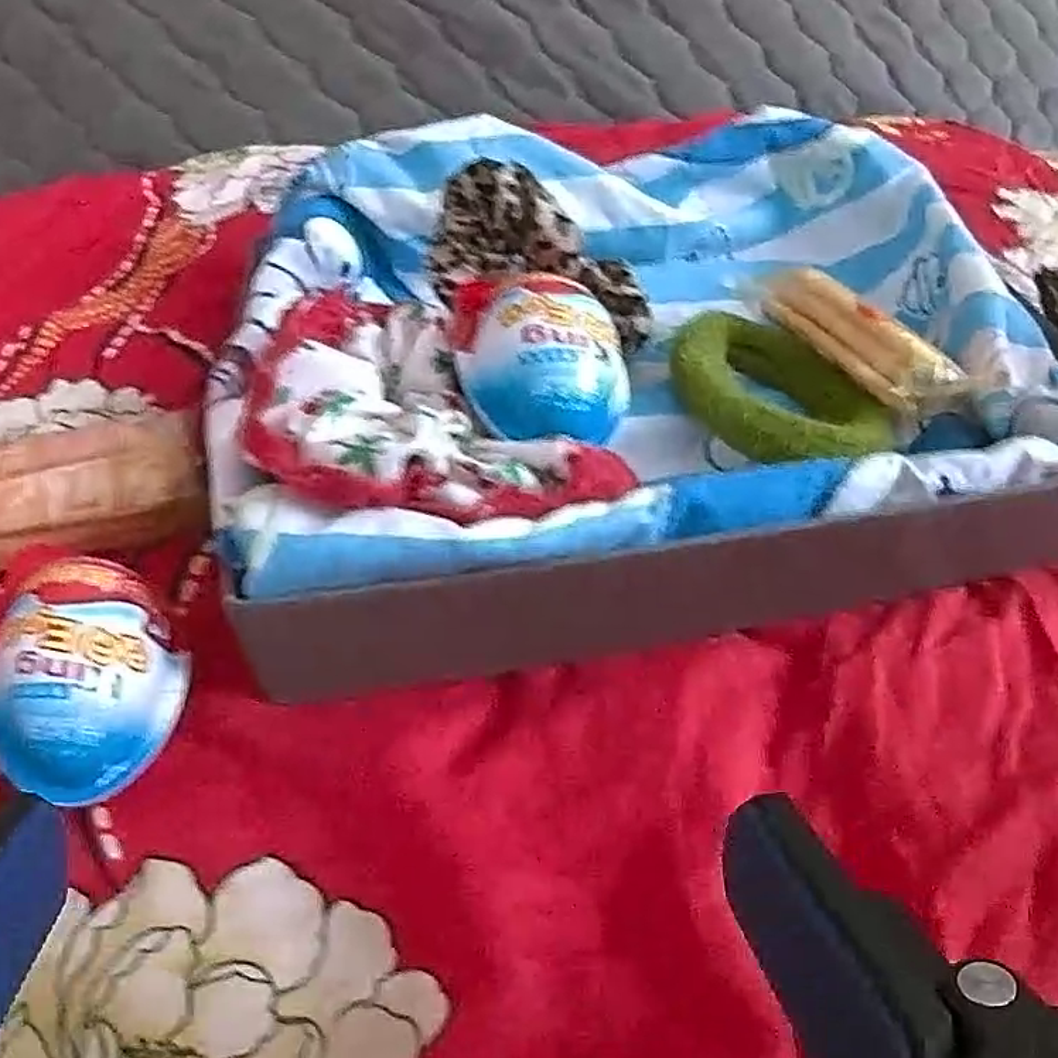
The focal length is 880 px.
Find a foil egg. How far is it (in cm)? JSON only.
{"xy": [545, 361], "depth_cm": 23.6}
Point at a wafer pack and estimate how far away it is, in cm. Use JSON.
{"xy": [62, 487], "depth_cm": 25.7}
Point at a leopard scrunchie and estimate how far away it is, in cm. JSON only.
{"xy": [509, 218], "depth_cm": 27.3}
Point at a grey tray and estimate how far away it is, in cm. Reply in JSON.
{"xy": [699, 580], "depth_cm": 21.1}
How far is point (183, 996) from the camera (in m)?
0.169
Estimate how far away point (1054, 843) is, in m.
0.158
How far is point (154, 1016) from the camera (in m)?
0.165
